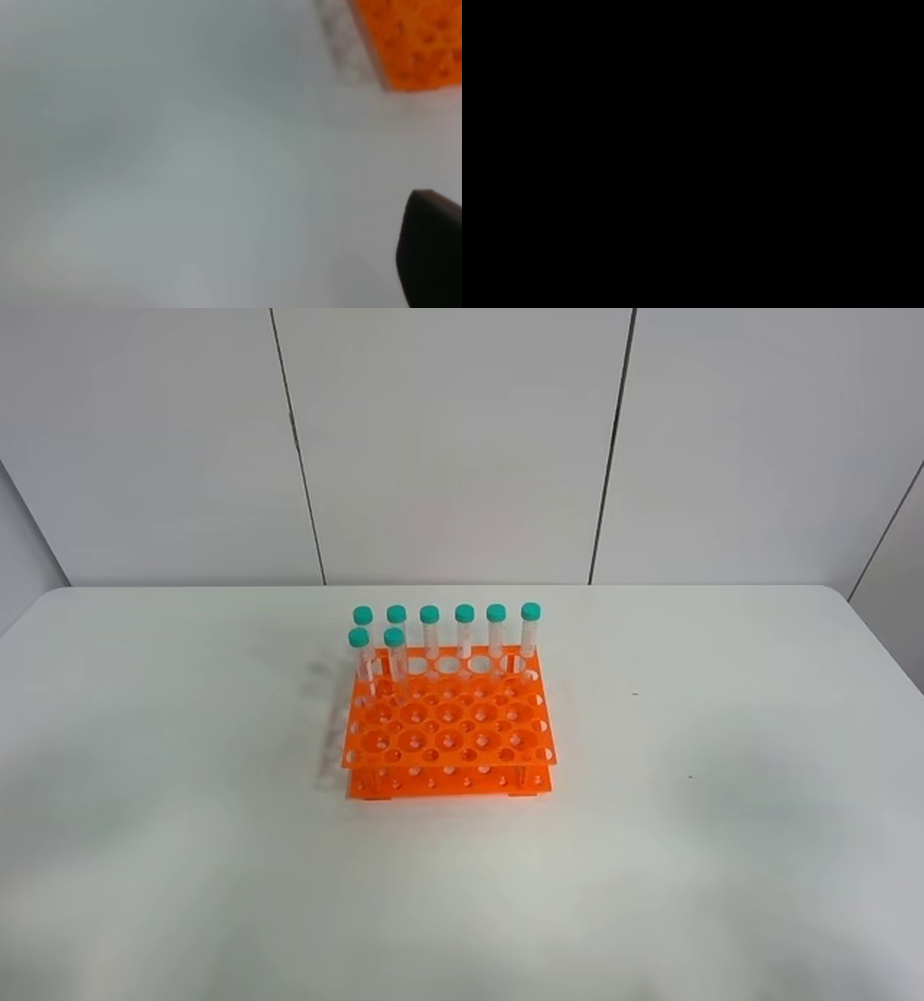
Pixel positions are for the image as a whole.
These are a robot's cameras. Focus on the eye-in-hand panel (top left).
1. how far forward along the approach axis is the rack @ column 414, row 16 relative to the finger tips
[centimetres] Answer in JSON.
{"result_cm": 31.4}
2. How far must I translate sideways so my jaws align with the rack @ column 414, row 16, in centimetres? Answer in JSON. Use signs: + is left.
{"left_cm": -18.0}
